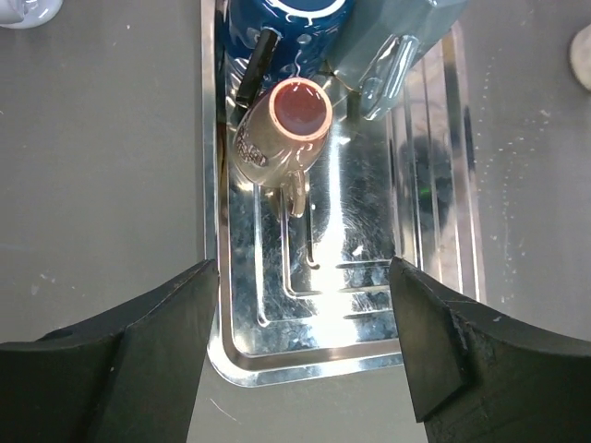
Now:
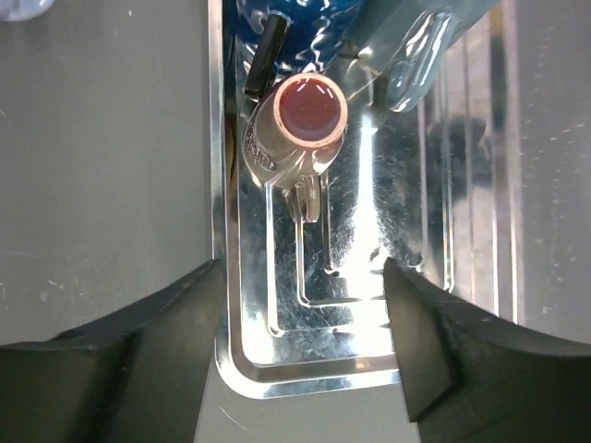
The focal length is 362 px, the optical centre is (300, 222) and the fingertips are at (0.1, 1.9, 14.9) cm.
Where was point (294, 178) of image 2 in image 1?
[282, 174]
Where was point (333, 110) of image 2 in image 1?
[320, 110]
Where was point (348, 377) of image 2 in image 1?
[332, 365]
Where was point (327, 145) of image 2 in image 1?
[315, 139]
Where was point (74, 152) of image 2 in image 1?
[70, 151]
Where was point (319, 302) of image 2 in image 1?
[304, 293]
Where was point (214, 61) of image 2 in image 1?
[207, 72]
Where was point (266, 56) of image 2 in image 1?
[256, 67]
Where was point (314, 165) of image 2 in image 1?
[302, 160]
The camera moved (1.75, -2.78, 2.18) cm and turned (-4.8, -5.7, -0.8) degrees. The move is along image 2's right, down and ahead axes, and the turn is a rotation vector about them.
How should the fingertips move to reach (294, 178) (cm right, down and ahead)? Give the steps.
In image 1: (282, 174)
Lens distortion: small
With the camera's turn undone = (282, 174) rotated by (4.8, 5.7, 0.8) degrees = (319, 143)
Parallax in y = 143 - 178 = -35 px
Pixels from centre = 143 - 222 = -79 px
Depth = (focal length · move down - pixels from centre · move ahead) / parallax = (362 · (-2.78) - (-79) · 2.18) / (-35) = (-1006.36 - (-172.22)) / (-35) = -834.14 / (-35) = 23.8 cm
Right of the camera = (x - centre x) · depth / focal length = (294 - 300) · 23.8 / 362 = -0.4 cm
Down from the camera = (y - centre y) · depth / focal length = (178 - 222) · 23.8 / 362 = -2.9 cm
Offset = (right, down, depth) - fingertips = (-0.4, -2.9, 23.8) - (0.1, 1.9, 14.9) = (-0.5, -4.8, 8.9) cm
Between the fingers? no
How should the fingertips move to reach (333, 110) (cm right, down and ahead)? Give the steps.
In image 1: (320, 110)
Lens distortion: small
With the camera's turn undone = (320, 110) rotated by (4.8, 5.7, 0.8) degrees = (359, 75)
Parallax in y = 75 - 110 = -35 px
Pixels from centre = 75 - 222 = -147 px
Depth = (focal length · move down - pixels from centre · move ahead) / parallax = (362 · (-2.78) - (-147) · 2.18) / (-35) = (-1006.36 - (-320.46)) / (-35) = -685.9 / (-35) = 19.6 cm
Right of the camera = (x - centre x) · depth / focal length = (333 - 300) · 19.6 / 362 = 1.8 cm
Down from the camera = (y - centre y) · depth / focal length = (110 - 222) · 19.6 / 362 = -6.1 cm
Offset = (right, down, depth) - fingertips = (1.8, -6.1, 19.6) - (0.1, 1.9, 14.9) = (1.7, -8.0, 4.7) cm
Between the fingers? no
